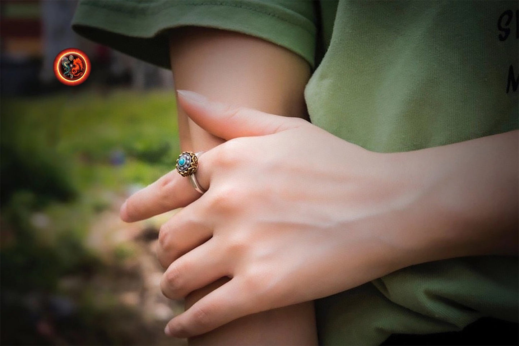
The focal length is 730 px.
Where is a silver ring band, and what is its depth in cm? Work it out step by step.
Location: (194, 178)
Edge pixels: (196, 152), (198, 192)
Apparent size = √((198 - 196)² + (192 - 152)²) = 40 px
True size ≈ 2.1 cm
Depth = focal length × true size / apparent size = 730 × 2.1 / 40 = 38.3 cm
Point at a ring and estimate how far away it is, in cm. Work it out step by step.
Location: (189, 167)
Edge pixels: (184, 151), (200, 193)
Apparent size = √((200 - 184)² + (193 - 151)²) = 45 px
True size ≈ 2.3 cm
Depth = focal length × true size / apparent size = 730 × 2.3 / 45 = 37.3 cm
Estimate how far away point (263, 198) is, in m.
0.363
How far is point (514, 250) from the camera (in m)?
0.358
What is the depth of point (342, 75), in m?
0.393
